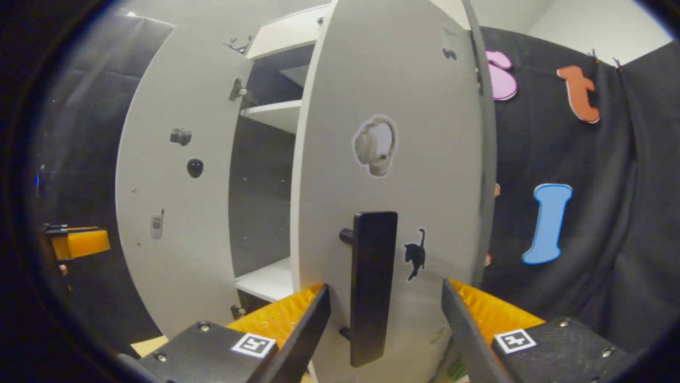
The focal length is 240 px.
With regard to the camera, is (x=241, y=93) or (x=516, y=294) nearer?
(x=241, y=93)

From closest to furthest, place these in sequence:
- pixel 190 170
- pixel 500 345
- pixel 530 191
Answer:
1. pixel 500 345
2. pixel 190 170
3. pixel 530 191

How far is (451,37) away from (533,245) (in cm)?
66.5

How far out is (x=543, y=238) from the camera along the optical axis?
47.6 cm

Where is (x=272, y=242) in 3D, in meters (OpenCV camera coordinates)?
(-0.188, 0.155, 0.601)

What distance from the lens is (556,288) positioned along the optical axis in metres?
0.45

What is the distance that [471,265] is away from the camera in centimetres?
24.9

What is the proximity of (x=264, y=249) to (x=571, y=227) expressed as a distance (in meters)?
0.92

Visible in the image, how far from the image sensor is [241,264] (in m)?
0.50

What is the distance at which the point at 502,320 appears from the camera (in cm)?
7.4

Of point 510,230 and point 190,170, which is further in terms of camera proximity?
point 510,230

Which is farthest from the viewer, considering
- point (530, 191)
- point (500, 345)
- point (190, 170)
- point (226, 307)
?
point (530, 191)

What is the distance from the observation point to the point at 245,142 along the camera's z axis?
487mm

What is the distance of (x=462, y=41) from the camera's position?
0.23m

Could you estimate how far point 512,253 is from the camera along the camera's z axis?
20.35 inches

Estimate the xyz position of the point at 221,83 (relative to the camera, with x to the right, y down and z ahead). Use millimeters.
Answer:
(-253, -239, 377)

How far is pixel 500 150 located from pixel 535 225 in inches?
11.02

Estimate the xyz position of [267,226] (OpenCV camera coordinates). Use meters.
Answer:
(-0.193, 0.103, 0.583)

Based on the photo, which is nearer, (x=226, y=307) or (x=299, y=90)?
(x=226, y=307)

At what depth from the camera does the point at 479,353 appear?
59mm

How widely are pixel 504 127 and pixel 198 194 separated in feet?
2.57

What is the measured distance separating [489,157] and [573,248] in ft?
2.07

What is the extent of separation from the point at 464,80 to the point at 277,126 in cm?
45.9
